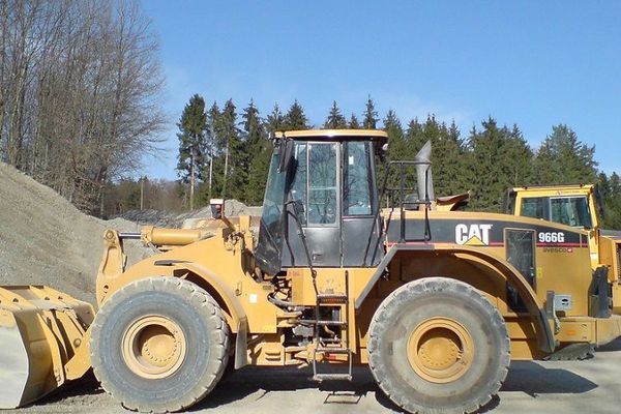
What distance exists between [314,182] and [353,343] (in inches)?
72.4

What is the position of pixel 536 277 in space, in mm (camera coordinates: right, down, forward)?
(2632, 825, 7852)

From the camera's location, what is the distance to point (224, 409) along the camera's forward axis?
7.18m

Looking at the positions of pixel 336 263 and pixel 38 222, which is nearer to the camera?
pixel 336 263

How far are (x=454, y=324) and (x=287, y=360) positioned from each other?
1.89 metres

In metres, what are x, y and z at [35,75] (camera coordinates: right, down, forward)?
(-14.68, -7.05, 36.03)

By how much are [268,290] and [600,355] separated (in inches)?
293

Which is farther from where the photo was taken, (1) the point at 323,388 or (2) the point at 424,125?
(2) the point at 424,125

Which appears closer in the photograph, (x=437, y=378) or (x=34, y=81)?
(x=437, y=378)

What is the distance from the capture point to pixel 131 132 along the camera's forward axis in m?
41.1

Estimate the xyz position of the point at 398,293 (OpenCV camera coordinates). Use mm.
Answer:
(919, 897, 7004)

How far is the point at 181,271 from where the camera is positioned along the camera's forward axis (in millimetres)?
7668

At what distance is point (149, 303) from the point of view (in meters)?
7.20

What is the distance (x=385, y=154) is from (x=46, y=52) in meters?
33.3

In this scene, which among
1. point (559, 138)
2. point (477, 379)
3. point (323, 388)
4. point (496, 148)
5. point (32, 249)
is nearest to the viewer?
point (477, 379)

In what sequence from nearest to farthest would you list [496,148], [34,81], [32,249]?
[32,249] < [34,81] < [496,148]

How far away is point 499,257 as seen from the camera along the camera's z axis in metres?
7.61

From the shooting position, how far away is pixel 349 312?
23.7 feet

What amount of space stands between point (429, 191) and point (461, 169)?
42.4 meters

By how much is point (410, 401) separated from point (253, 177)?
46.3 m

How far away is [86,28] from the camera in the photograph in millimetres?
39906

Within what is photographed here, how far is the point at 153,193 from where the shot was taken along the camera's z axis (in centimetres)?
7425

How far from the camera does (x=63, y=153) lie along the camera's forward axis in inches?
1446
